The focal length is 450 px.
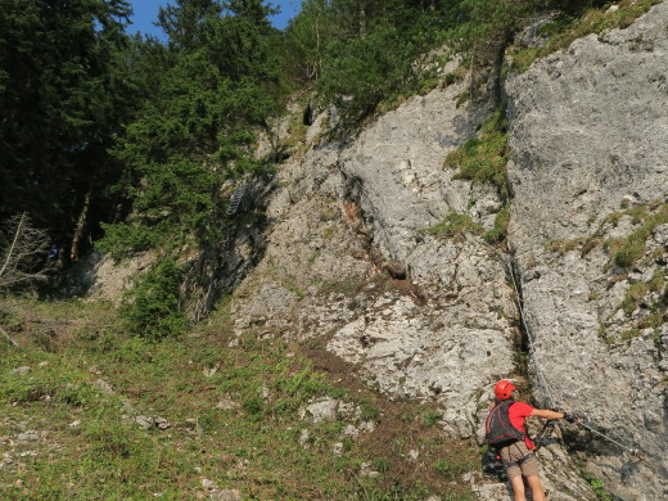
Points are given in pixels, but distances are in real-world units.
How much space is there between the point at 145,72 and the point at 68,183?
7.88 metres

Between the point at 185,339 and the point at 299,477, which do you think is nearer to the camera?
the point at 299,477

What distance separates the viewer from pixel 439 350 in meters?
9.40

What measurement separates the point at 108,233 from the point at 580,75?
47.1 feet

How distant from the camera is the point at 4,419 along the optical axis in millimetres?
8103

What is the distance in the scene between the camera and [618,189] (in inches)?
357

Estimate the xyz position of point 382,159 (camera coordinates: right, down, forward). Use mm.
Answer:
(1658, -3059, 15361)

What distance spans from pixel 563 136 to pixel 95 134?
2134cm

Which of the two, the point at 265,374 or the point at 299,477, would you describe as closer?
the point at 299,477

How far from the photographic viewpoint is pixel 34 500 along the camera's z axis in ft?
18.1

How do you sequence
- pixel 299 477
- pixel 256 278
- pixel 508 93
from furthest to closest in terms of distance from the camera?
pixel 256 278 → pixel 508 93 → pixel 299 477

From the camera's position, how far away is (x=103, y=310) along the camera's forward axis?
18224 millimetres

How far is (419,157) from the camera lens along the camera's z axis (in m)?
14.8

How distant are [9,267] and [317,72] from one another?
16847 mm

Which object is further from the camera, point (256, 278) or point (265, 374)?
point (256, 278)

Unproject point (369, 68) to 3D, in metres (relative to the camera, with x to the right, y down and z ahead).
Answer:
(1.38, -6.93, 17.41)

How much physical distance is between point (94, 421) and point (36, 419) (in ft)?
3.48

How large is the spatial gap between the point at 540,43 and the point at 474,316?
8.53 metres

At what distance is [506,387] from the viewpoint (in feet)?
22.6

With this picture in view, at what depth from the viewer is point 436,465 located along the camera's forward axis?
7197 millimetres

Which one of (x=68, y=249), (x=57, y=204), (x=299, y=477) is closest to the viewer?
(x=299, y=477)

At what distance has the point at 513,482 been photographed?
622cm

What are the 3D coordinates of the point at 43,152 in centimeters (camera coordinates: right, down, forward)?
(-1278, -432, 2093)
